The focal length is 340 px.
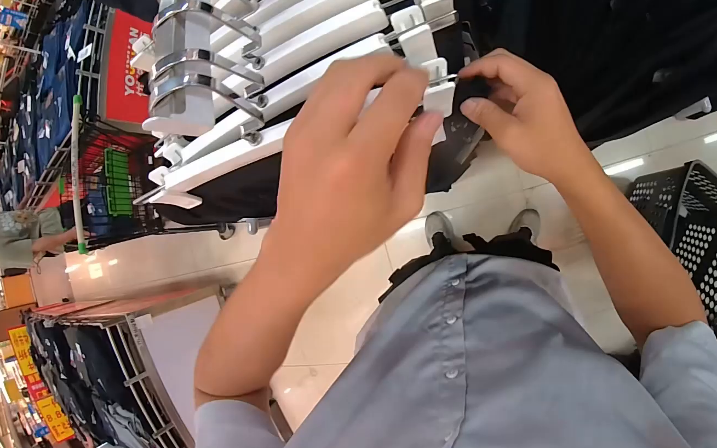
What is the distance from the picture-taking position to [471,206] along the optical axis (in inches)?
51.21

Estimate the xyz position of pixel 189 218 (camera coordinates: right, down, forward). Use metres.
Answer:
(-0.181, -0.001, 0.326)

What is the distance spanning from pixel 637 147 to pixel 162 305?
10.295ft

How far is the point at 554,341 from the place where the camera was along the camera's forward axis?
0.274m

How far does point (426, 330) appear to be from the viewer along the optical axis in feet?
1.049

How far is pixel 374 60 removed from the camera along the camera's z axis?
0.165 m

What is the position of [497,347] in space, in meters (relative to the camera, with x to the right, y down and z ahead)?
(0.123, 0.118, 0.278)

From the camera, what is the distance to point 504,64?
215 mm

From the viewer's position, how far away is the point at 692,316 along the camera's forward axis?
18.0cm

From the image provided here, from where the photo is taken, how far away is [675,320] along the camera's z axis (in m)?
0.190

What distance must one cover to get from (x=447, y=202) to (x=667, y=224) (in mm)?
873

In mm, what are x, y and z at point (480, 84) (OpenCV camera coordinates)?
(95, -111, 238)

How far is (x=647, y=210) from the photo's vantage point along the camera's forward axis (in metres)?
0.758

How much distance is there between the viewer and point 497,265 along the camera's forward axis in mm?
402
